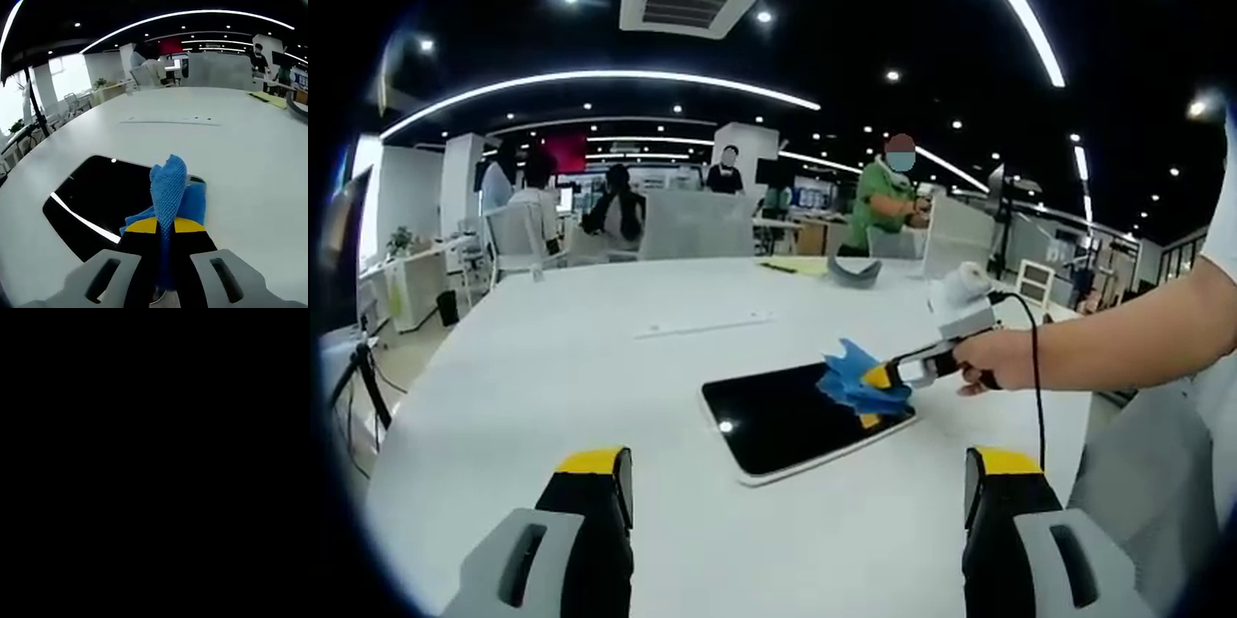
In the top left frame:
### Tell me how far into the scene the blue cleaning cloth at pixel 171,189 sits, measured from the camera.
about 10.9 centimetres

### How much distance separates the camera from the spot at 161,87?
about 162.3 centimetres

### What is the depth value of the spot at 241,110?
about 35.9 centimetres

